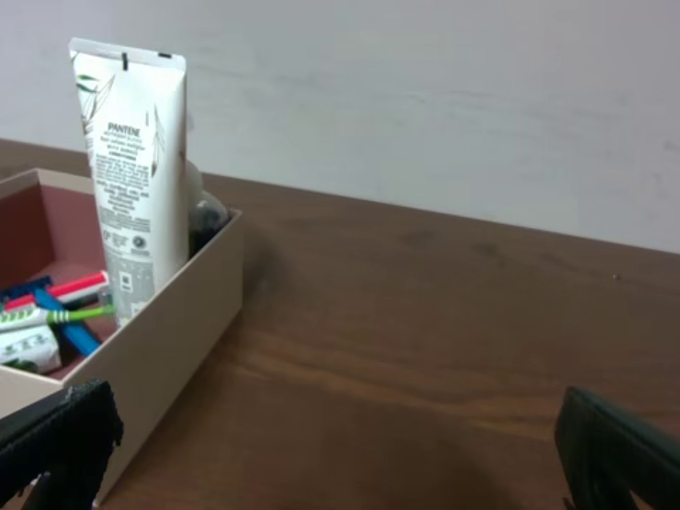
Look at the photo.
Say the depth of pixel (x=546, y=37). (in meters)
0.489
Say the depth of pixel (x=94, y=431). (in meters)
0.088
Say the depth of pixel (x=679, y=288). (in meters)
0.504
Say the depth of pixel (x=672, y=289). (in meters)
0.500
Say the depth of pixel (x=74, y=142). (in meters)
0.661
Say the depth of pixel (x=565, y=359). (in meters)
0.384
